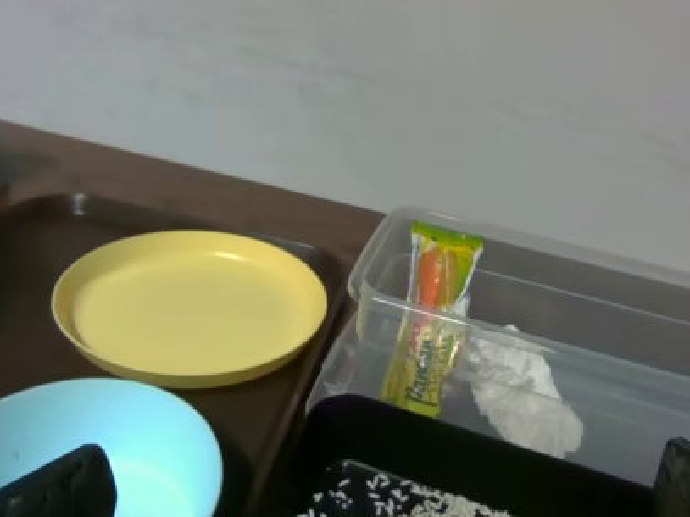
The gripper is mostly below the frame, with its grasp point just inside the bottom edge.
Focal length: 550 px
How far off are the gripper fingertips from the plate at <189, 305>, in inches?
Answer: 13.3 inches
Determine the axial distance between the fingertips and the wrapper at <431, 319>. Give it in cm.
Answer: 20.1 centimetres
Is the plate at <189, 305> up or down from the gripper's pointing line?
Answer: down
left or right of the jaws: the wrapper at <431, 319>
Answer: right
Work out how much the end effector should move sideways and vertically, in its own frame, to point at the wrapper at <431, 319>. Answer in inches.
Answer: 1.2 inches right, then 2.8 inches down
